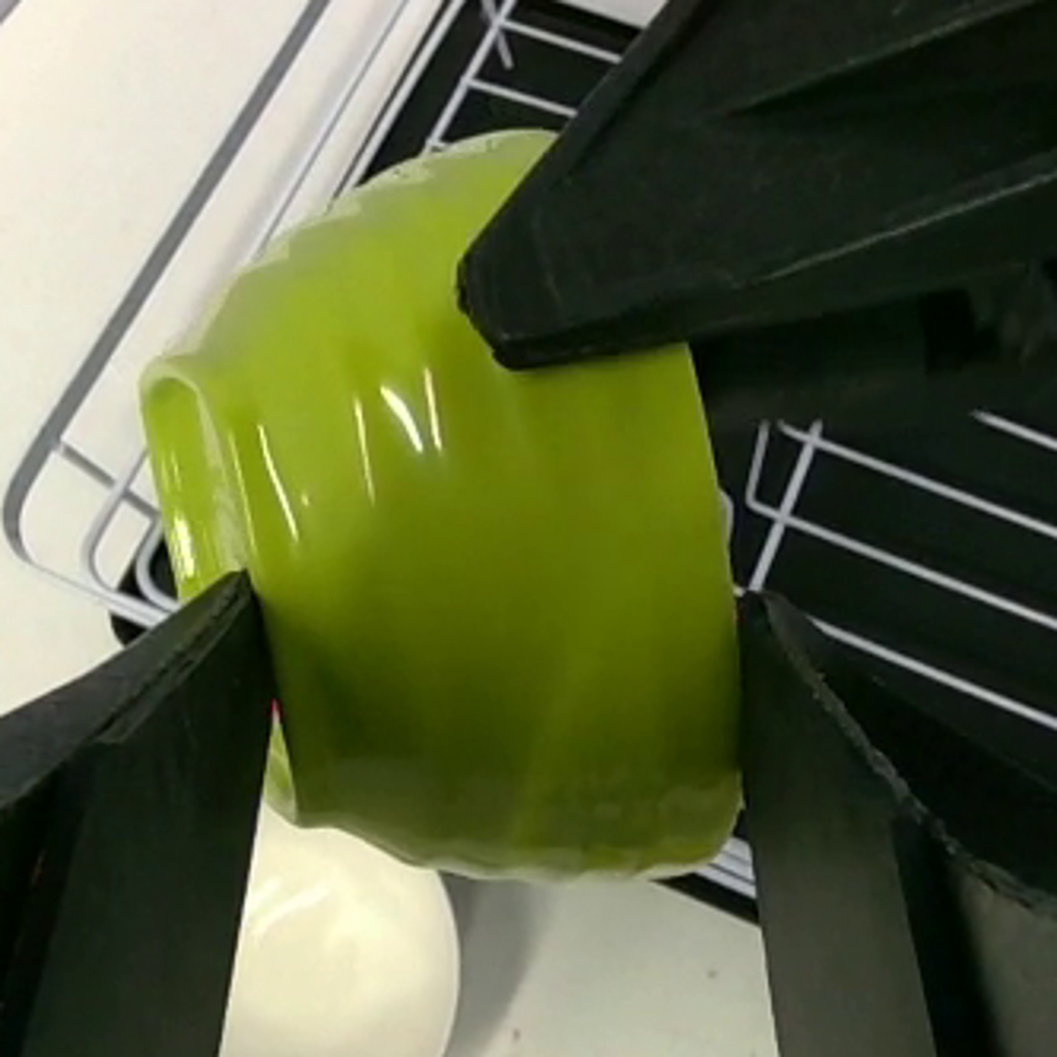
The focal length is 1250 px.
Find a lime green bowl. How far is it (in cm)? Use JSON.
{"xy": [480, 550], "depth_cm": 13.4}
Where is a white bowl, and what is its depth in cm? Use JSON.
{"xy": [347, 979], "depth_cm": 39.9}
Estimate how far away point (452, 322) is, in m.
0.136
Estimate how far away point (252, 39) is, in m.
0.551
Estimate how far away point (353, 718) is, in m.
0.138
